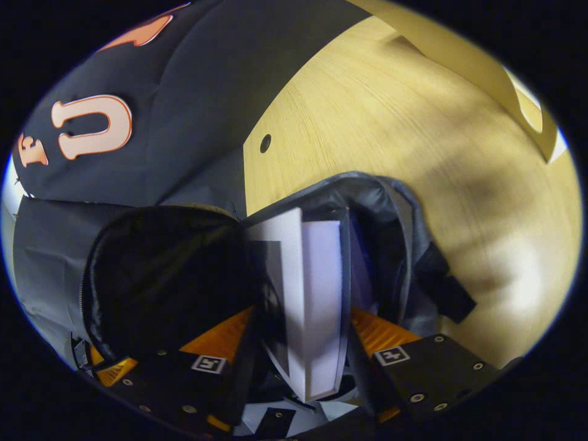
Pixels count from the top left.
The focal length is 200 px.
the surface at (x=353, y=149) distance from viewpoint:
9.2 inches
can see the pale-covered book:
yes
